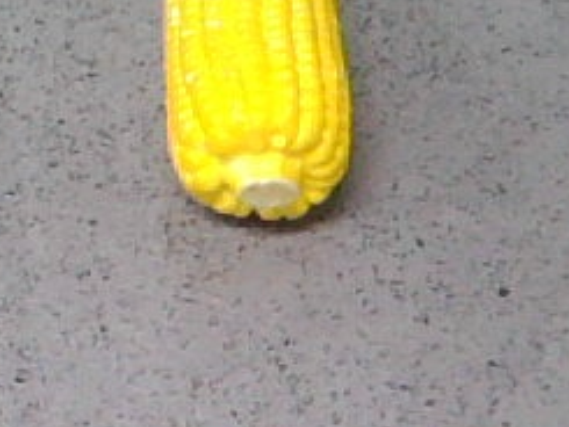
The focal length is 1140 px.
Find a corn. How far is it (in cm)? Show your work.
Location: (258, 15)
Edge pixels: (163, 8), (340, 8)
Apparent size = 340 - 163 = 177 px
True size ≈ 5.1 cm
Distance = focal length * true size / apparent size = 1140 * 5.1 / 177 = 32.8 cm
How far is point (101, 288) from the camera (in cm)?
32.3
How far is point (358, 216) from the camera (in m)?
0.338
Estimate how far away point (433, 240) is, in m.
0.334
